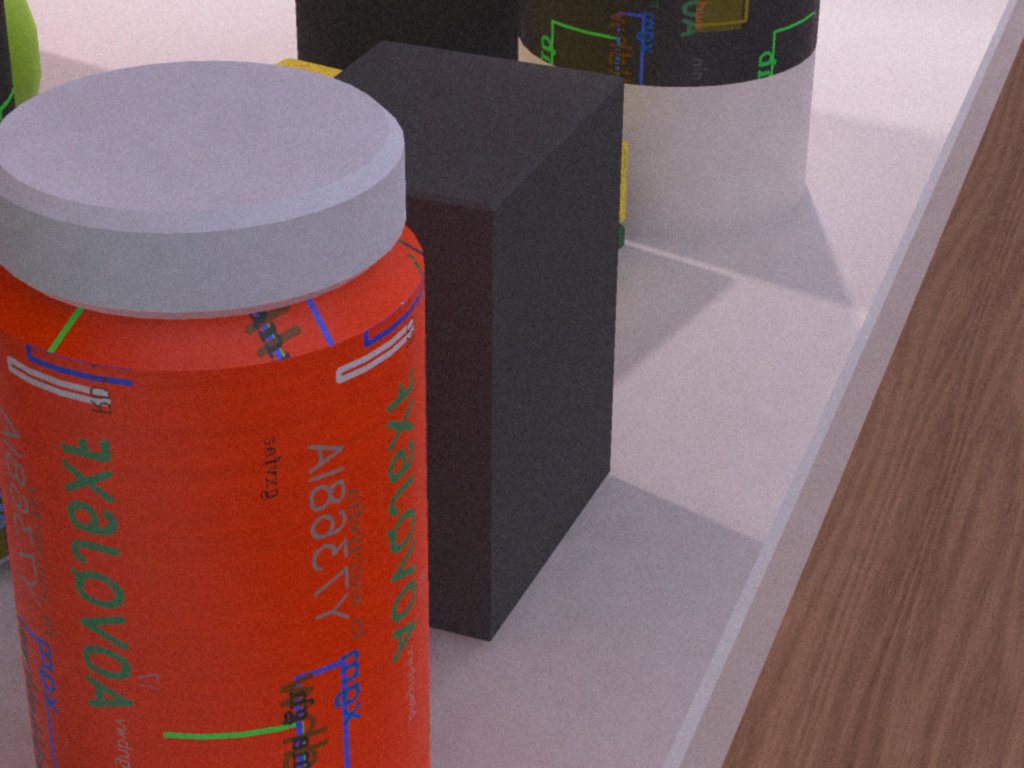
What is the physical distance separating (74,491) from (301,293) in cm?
4.2

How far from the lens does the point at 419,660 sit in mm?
321

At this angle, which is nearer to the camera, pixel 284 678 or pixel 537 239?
pixel 284 678

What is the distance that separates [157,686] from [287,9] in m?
0.417

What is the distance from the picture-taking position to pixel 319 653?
0.978 ft

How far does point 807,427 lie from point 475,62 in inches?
4.39

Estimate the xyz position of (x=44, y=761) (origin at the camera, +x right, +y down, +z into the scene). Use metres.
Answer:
(-0.070, 0.056, 0.319)

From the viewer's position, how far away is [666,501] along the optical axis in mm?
427

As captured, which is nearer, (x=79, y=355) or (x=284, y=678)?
(x=79, y=355)

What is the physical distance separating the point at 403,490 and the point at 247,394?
0.035 meters

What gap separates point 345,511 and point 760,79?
0.260 metres

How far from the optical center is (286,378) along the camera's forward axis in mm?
275

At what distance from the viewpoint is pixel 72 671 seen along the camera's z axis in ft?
0.988

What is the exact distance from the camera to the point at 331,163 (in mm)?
279

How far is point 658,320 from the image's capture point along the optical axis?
49.5 centimetres

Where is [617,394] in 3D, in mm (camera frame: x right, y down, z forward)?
(23, 2, 464)

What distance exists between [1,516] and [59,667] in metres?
0.097

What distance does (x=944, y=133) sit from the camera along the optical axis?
59.5cm

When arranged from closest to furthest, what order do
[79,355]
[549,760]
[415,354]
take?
1. [79,355]
2. [415,354]
3. [549,760]

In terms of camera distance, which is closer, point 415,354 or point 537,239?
point 415,354

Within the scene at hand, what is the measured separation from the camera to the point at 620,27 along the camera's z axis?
0.510 metres

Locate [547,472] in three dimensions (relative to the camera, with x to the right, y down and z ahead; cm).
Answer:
(0.7, 1.6, 39.6)

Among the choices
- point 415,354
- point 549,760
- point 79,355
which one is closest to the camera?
point 79,355
